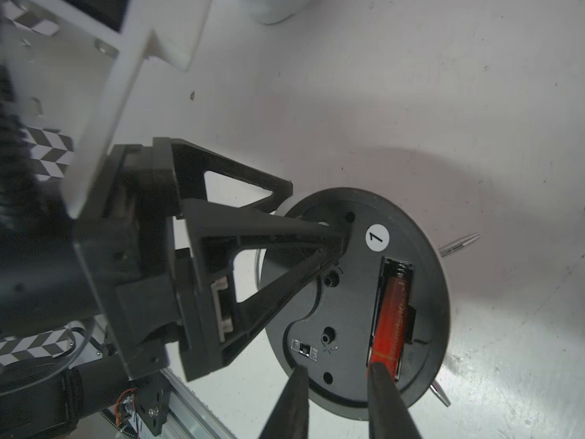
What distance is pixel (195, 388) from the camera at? 30.8 centimetres
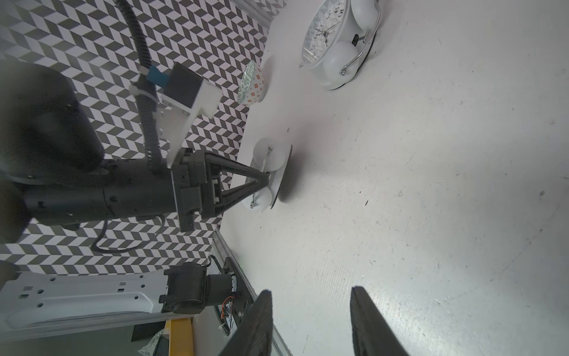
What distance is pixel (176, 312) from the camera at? 37.2 centimetres
